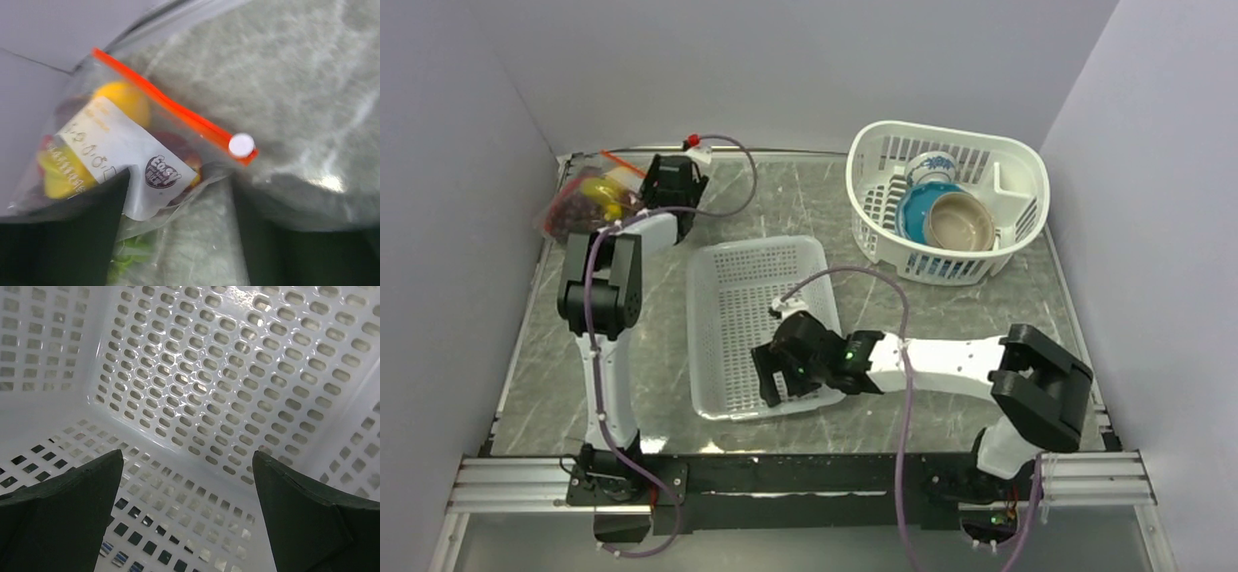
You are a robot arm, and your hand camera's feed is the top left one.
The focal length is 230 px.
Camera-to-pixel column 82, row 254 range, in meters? 0.087 m
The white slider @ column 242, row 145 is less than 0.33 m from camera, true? Yep
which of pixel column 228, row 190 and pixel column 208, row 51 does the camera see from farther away Pixel column 208, row 51
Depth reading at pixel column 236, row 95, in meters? 0.210 m
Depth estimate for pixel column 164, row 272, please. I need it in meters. 0.231 m
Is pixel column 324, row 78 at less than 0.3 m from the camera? Yep
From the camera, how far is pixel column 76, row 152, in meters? 0.178 m
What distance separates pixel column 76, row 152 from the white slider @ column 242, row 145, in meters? 0.126 m
